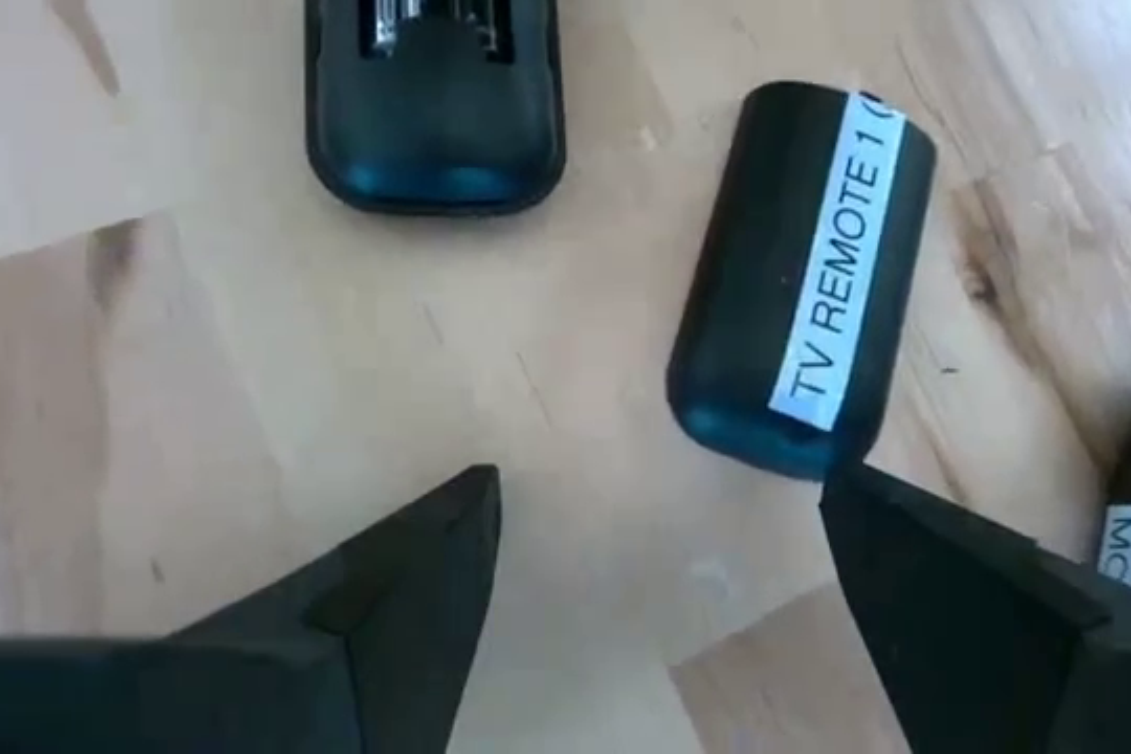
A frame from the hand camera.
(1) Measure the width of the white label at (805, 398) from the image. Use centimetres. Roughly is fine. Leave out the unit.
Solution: 1
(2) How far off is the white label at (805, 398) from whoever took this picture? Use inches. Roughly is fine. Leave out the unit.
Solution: 4
